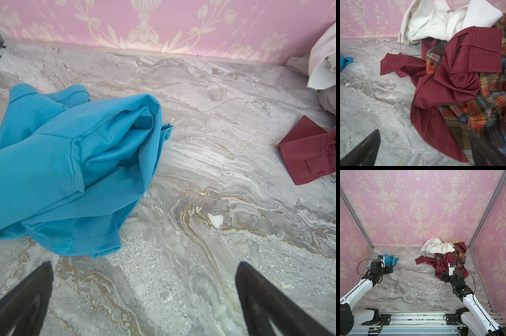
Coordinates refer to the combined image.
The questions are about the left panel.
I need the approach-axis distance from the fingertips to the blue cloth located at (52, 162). 10.9 centimeters
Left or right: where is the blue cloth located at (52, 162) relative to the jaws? left
